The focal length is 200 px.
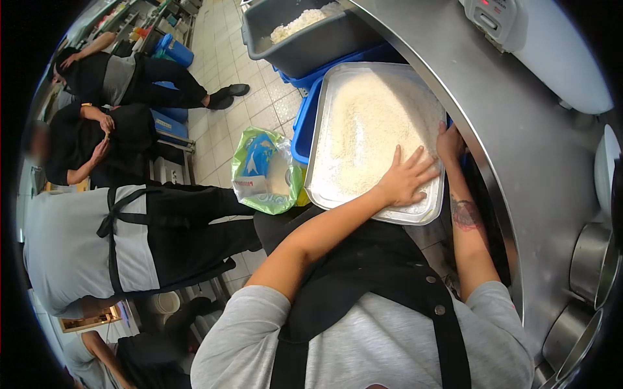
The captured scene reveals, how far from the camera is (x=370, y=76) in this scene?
48.5 centimetres

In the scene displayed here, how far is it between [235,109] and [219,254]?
48.09 inches

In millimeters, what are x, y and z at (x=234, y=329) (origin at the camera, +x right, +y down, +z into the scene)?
(-91, 130, 164)

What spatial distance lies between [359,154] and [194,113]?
1940mm

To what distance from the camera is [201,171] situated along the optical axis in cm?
144.9

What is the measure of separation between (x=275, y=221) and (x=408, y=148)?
45.1 cm

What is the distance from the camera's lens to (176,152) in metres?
1.356

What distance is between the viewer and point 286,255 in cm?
28.0

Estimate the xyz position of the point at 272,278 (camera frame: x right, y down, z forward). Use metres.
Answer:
(-0.066, 0.100, 0.250)

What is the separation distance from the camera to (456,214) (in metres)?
0.345

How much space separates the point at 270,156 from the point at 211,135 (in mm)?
964

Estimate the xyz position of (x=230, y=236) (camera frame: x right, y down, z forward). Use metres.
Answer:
(-0.399, 0.139, 0.800)

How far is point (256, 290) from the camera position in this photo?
0.223 m

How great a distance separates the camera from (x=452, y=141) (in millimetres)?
373

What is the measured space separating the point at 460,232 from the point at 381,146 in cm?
28.4

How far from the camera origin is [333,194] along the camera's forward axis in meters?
0.521

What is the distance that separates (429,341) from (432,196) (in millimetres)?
380

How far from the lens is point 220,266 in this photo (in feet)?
2.438
